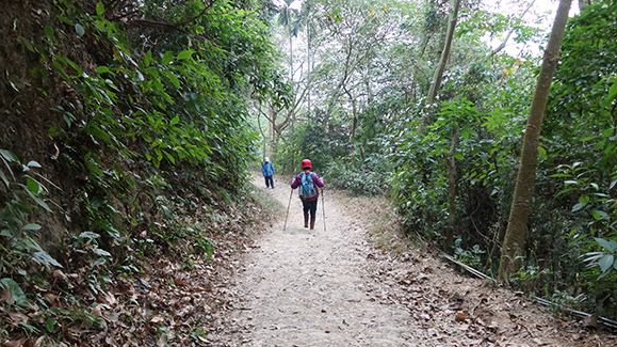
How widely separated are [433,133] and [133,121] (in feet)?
17.3

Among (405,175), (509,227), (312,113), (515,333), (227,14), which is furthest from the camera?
(312,113)

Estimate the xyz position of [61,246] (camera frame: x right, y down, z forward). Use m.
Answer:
(-2.26, 0.66, 2.93)

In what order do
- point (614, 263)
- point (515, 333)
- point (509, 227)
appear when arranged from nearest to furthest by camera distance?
point (614, 263), point (515, 333), point (509, 227)

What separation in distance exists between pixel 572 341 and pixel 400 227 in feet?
15.2

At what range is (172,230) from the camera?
210 inches

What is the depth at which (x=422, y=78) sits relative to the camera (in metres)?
14.1

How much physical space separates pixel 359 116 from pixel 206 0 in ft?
45.1

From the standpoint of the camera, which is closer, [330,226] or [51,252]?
[51,252]

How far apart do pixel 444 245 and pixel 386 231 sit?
203 centimetres

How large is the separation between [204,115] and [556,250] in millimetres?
6830

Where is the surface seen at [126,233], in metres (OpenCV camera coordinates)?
(-2.32, 0.76, 4.07)

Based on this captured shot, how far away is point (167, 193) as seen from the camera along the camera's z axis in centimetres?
626

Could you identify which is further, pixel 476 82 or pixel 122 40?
pixel 476 82

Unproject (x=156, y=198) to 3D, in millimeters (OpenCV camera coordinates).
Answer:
(-2392, 384, 5011)

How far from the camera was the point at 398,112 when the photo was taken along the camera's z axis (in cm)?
1656

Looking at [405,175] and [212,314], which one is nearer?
[212,314]

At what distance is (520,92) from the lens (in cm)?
593

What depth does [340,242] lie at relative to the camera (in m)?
8.48

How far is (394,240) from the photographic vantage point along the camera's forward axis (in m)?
7.54

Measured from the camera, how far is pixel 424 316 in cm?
444

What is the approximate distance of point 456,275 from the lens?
5.41 metres

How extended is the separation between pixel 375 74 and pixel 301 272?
1430 cm
